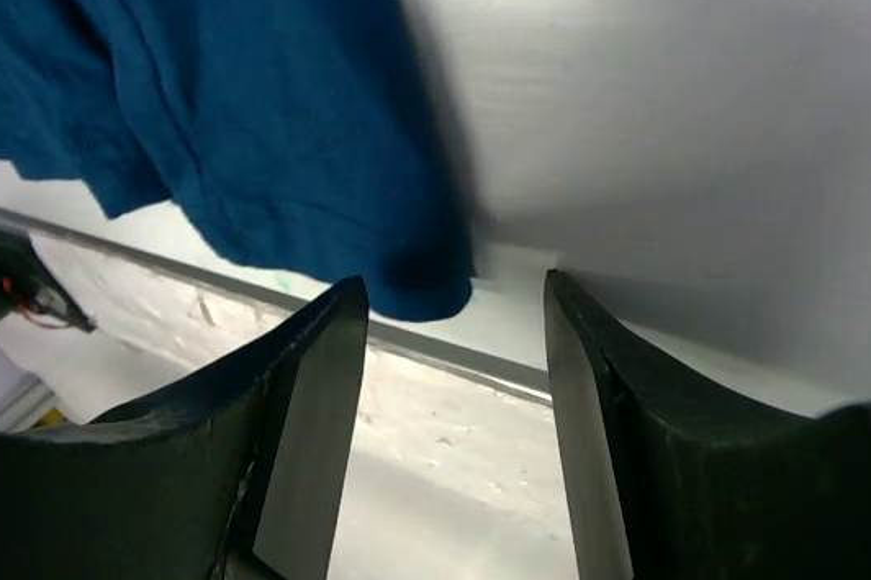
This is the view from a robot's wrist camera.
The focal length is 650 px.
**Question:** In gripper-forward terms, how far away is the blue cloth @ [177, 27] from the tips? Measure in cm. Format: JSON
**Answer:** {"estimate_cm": 5.0}

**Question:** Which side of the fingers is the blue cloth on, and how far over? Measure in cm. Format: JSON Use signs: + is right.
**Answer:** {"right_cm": -6.6}

